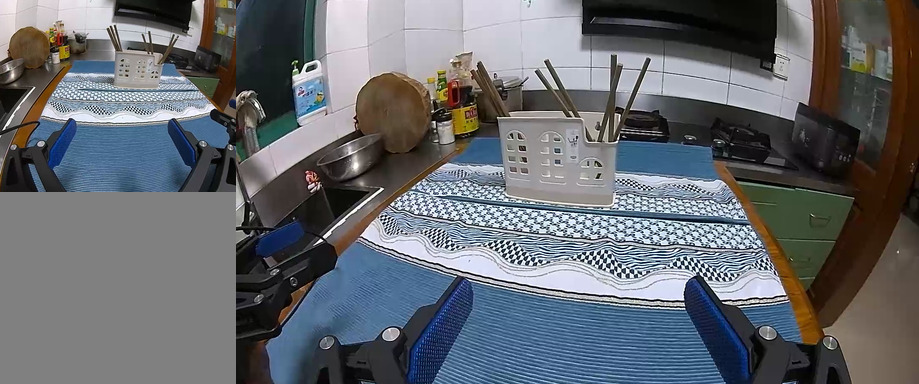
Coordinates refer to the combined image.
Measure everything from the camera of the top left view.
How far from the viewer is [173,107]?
1.226ft

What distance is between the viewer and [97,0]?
2.773 feet

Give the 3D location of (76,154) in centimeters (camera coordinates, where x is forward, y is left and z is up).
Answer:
(21.7, 9.1, -12.9)

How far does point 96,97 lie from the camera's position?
1.281 ft

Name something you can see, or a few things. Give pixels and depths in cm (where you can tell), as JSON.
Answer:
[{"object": "blue patterned cloth", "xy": [121, 148], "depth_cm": 24.1}, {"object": "sink", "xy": [1, 100]}, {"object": "round wooden board", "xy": [30, 47], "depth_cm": 54.6}, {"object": "steel colander", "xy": [9, 71]}, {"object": "white plastic utensil holder", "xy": [138, 69], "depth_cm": 41.2}]

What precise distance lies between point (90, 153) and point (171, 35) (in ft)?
4.604

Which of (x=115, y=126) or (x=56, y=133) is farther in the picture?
(x=115, y=126)

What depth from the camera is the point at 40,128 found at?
0.252 meters

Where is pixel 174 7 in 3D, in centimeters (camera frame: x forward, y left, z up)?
(84.2, -61.4, 95.2)

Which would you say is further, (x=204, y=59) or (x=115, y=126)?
(x=204, y=59)

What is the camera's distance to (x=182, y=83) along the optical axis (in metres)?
0.530

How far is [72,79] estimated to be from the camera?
1.609 feet

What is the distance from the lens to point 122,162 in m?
0.213

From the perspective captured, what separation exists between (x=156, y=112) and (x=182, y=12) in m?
1.270

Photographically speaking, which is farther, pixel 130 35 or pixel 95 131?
pixel 130 35

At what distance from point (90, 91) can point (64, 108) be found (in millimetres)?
122

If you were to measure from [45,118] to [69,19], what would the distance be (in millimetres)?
1116

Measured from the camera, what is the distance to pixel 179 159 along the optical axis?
20.9cm
